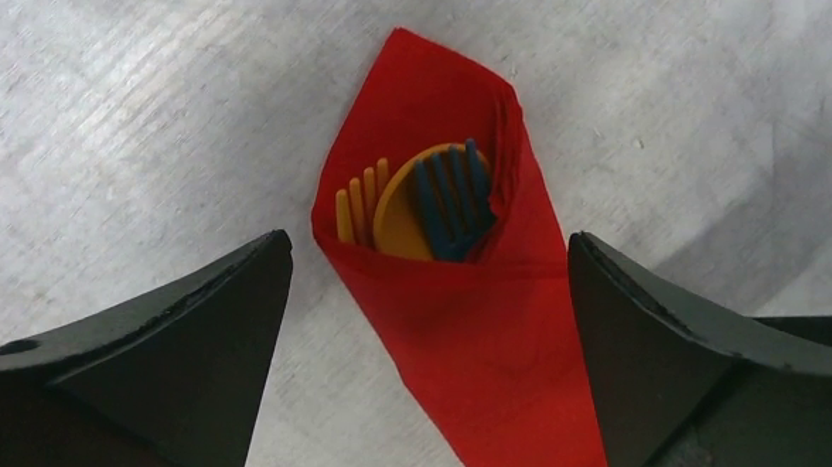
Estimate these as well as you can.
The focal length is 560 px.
Input: 1 inch forward along the gripper axis — would that still leave it short of the blue fork at (x=457, y=218)?
[a] No [b] Yes
Output: a
Input: Which way should the end effector shift to line up with the yellow fork at (x=357, y=207), left or right?
[a] left [b] right
Output: a
Input: For the next grasp on the bright red thin paper napkin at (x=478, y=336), shift left or shift right?
[a] right [b] left
Output: a
